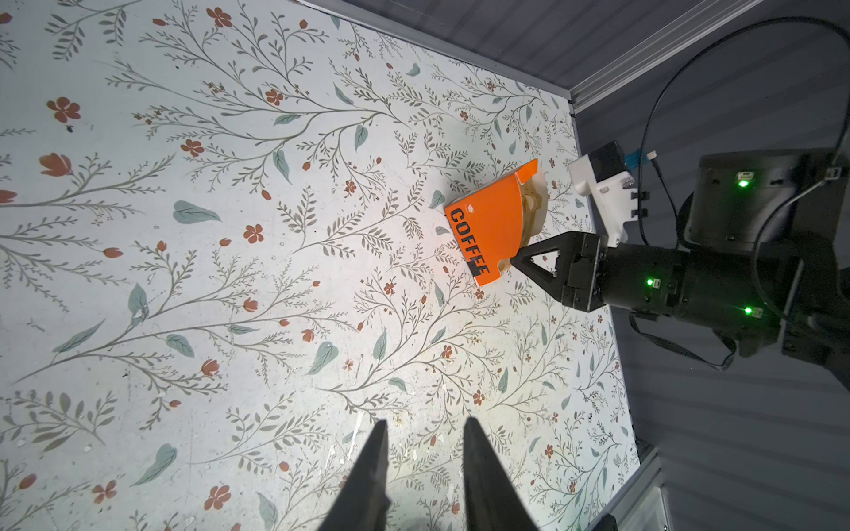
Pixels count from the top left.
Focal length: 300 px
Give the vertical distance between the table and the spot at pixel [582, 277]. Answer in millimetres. 162 mm
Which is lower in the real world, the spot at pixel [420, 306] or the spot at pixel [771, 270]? the spot at pixel [420, 306]
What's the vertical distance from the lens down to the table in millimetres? 306 mm
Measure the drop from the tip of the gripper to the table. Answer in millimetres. 221 mm
